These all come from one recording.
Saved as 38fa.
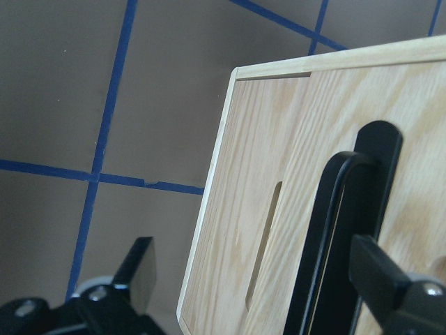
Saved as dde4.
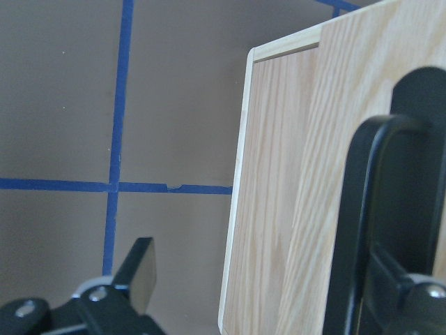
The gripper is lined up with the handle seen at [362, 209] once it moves four centimetres to the right and three centimetres up.
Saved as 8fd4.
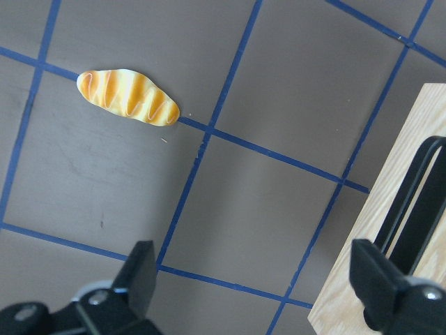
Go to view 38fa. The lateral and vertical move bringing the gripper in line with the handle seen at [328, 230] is four centimetres to the right and zero centimetres up.
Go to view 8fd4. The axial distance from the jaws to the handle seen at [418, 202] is fourteen centimetres.
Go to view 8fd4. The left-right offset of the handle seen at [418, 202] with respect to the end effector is sixteen centimetres to the right.
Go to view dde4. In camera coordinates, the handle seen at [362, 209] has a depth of thirteen centimetres.
